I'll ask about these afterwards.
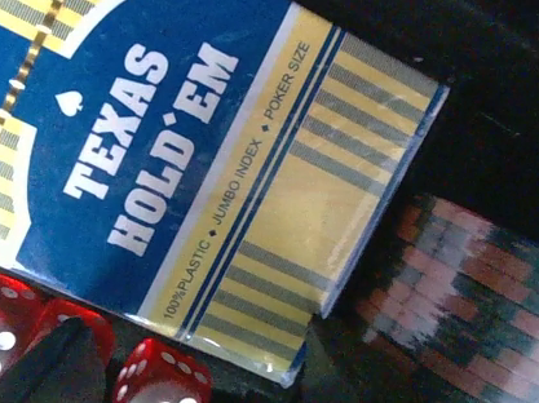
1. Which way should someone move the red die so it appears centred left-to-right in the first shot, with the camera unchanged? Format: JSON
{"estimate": "right"}
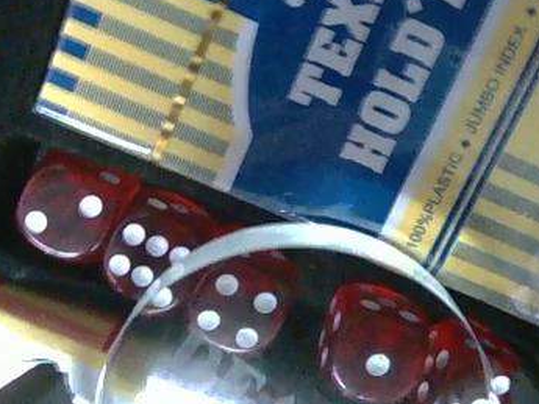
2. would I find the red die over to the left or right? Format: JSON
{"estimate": "right"}
